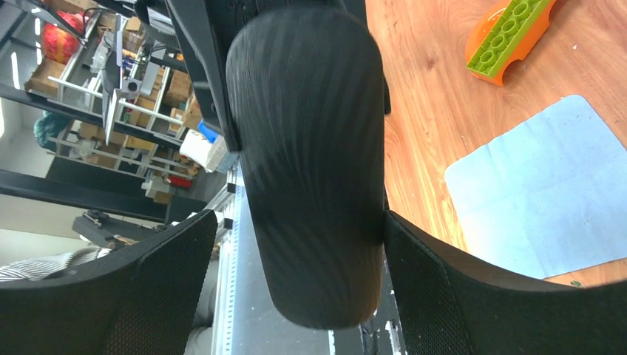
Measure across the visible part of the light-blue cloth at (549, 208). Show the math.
True size ≈ 13.5 cm
Edge pixels: (521, 123), (570, 271)
Size in pixels = √((570 - 521)² + (271 - 123)²) = 156 px
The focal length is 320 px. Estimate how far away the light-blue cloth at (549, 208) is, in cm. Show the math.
Depth = focal length · true size / size in pixels = 320 · 13.5 / 156 = 27.7 cm
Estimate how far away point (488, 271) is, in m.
0.080
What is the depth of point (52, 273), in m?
0.907
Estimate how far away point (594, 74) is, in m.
0.262
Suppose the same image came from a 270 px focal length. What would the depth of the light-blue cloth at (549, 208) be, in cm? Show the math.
Depth = focal length · true size / size in pixels = 270 · 13.5 / 156 = 23.4 cm
